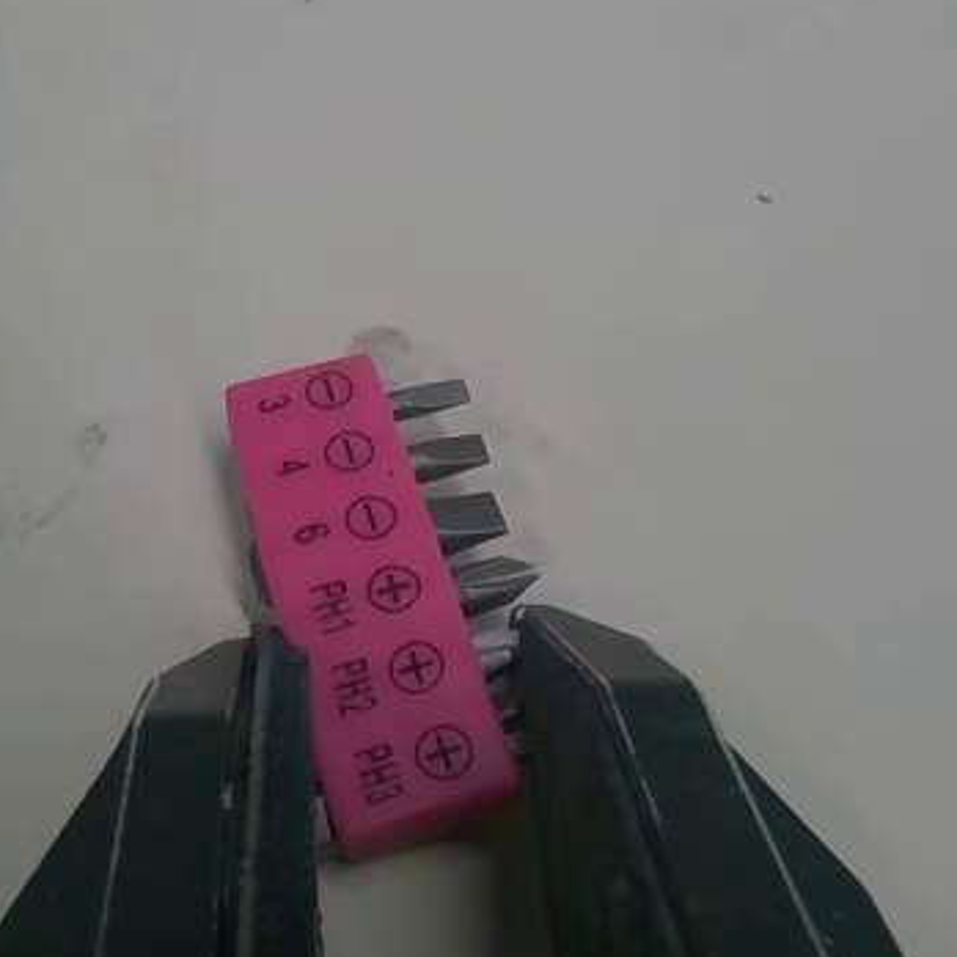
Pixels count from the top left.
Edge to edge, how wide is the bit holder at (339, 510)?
1.6 cm
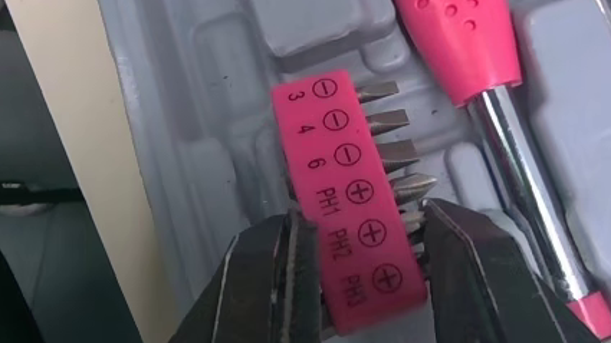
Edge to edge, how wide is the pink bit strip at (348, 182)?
1.6 cm
